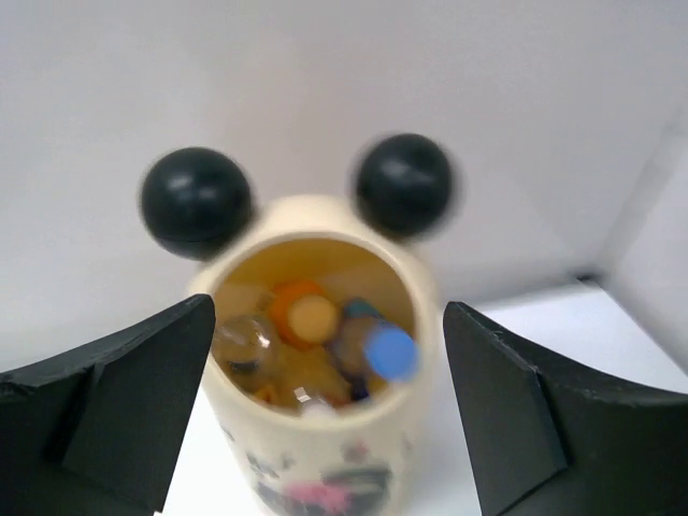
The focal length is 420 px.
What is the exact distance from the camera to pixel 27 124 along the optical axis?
39.2cm

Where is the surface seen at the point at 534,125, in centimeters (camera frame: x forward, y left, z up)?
(52.9, -24.1, 17.3)

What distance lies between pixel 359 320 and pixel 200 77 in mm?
283

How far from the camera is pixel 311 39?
0.401 meters

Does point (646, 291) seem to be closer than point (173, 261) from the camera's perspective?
No

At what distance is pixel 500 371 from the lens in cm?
9.8

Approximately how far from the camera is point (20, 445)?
6.2 cm

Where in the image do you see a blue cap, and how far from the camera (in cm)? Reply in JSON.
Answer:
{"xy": [389, 350], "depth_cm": 27.6}

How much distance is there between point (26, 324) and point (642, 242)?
34.49 inches

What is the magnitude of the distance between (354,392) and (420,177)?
0.150m

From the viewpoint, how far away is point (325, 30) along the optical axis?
1.308 feet

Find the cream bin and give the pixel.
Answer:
(324,453)

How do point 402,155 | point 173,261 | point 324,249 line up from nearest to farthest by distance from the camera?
1. point 402,155
2. point 324,249
3. point 173,261

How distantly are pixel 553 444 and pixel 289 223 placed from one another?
0.220 metres

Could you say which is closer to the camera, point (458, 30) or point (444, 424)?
point (458, 30)

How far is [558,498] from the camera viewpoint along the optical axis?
74 millimetres

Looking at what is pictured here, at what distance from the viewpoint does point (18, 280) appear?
50.7 centimetres

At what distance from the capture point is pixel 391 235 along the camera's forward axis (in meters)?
0.280

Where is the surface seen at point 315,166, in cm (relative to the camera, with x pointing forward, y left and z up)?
(49.6, 3.3, 11.2)
